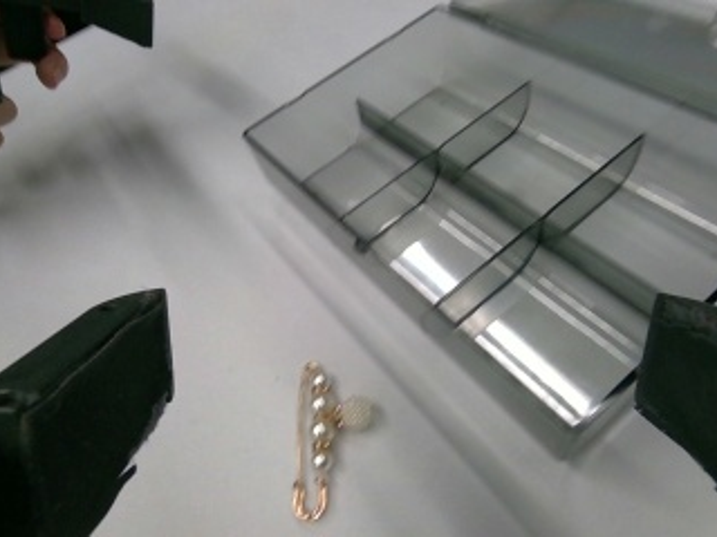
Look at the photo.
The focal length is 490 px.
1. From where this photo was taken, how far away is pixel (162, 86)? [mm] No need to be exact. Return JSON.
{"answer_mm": 359}
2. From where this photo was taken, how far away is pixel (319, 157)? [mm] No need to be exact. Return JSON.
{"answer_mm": 258}
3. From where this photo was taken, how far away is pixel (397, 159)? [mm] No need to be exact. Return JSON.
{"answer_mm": 252}
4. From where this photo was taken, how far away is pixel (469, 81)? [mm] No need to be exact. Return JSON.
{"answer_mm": 276}
